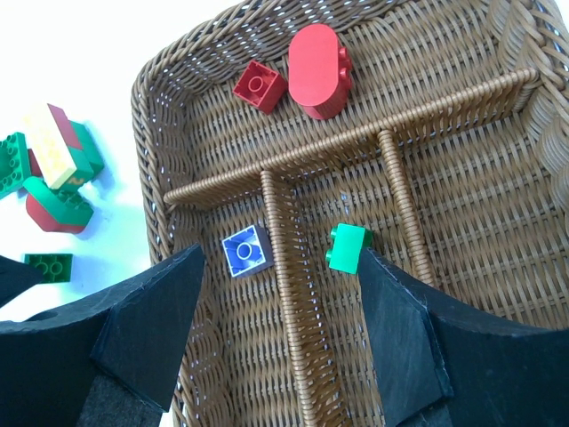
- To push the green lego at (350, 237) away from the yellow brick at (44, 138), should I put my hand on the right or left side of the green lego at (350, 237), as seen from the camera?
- left
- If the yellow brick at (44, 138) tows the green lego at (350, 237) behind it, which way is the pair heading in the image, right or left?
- left
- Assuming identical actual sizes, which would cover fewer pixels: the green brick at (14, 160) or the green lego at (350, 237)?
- the green brick
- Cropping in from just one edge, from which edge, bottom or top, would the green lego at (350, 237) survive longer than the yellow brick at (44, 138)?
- top
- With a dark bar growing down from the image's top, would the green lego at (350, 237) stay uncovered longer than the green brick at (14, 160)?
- yes
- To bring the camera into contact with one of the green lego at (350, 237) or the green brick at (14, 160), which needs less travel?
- the green lego
